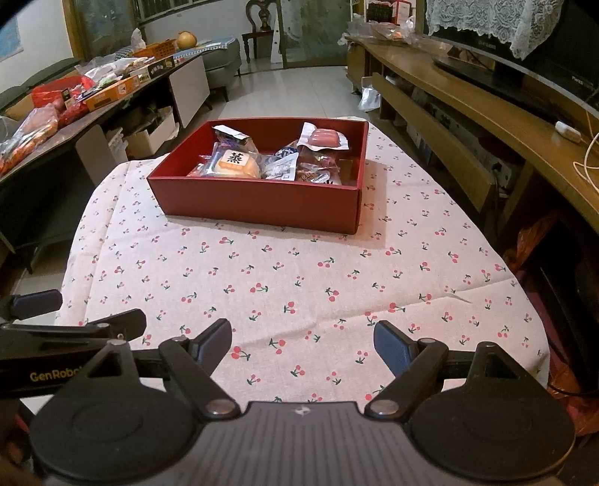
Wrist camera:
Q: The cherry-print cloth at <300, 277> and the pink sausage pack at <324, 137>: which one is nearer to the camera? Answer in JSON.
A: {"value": "cherry-print cloth"}
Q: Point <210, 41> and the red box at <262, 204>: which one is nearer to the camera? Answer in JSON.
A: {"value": "red box at <262, 204>"}
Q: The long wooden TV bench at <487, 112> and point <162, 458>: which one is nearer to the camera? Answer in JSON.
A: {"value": "point <162, 458>"}
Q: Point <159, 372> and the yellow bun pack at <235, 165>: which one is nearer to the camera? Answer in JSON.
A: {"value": "point <159, 372>"}
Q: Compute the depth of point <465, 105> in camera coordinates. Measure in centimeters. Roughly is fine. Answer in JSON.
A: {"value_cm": 33}
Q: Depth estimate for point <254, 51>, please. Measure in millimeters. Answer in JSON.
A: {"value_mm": 2798}
